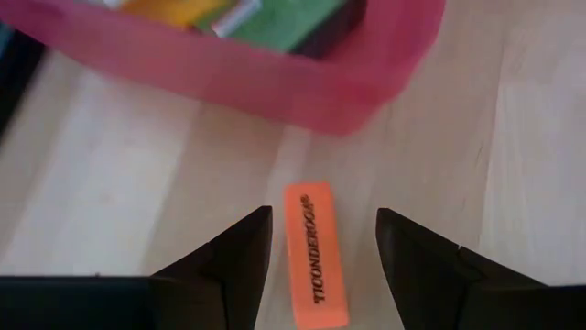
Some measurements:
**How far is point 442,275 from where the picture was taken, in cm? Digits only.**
6.5

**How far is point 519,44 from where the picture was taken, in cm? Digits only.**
14.8

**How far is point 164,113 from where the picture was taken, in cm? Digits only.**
15.5

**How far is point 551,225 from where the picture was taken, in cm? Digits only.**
12.6

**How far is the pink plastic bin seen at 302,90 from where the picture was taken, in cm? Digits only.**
10.0

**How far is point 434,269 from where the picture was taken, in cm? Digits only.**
6.8

